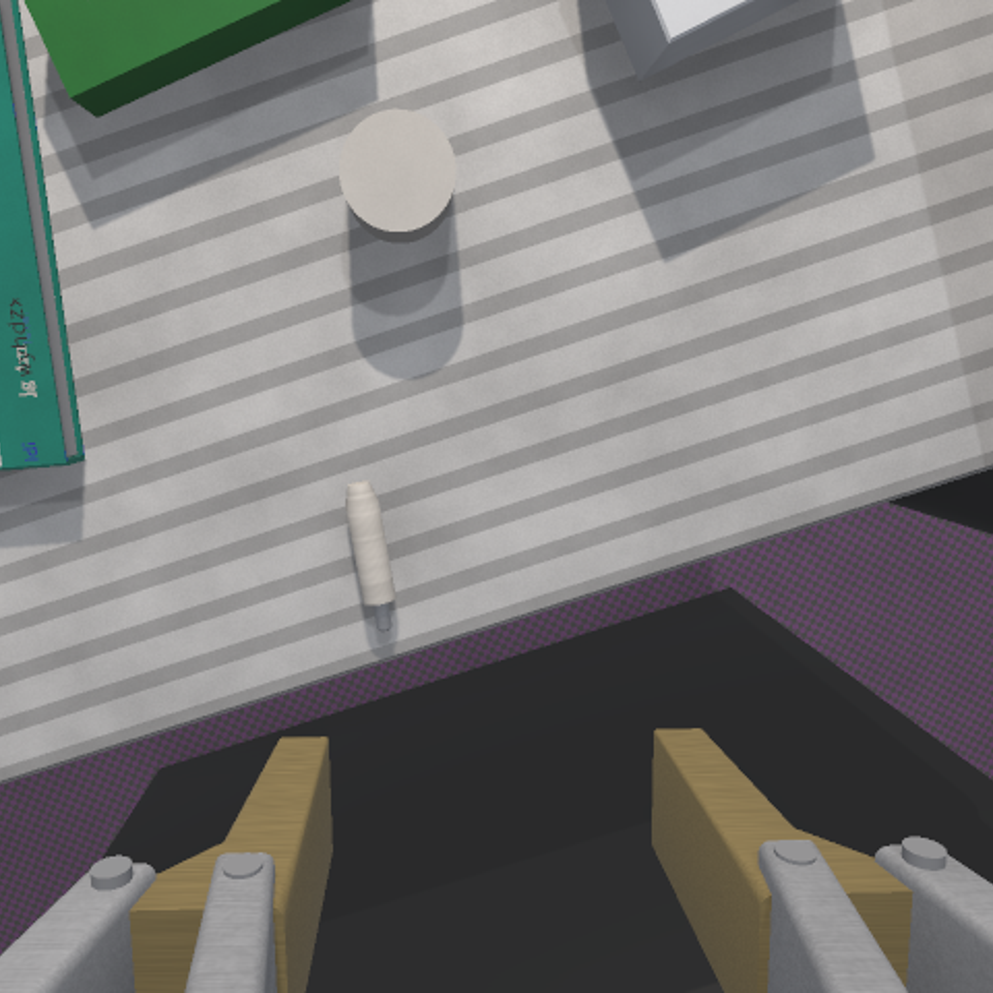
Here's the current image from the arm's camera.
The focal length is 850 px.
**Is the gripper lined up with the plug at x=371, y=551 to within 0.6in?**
Nope.

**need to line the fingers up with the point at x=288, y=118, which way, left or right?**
That's left.

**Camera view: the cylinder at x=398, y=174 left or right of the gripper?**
Looks like left.

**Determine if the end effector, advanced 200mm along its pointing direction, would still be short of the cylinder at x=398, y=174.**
Nope.

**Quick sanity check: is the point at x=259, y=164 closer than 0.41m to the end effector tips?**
Yep.

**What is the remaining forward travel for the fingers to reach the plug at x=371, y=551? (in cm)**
About 15.1cm along the axis.

